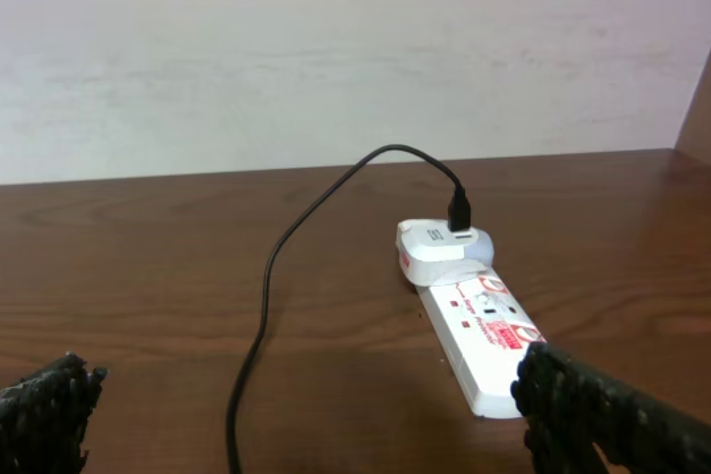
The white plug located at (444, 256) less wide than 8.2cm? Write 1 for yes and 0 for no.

1

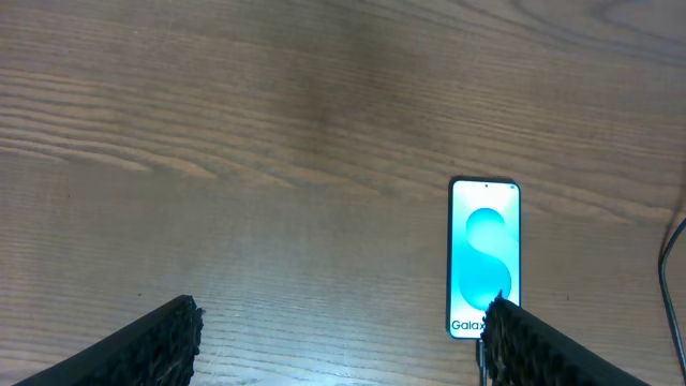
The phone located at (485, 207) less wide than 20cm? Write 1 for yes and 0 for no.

1

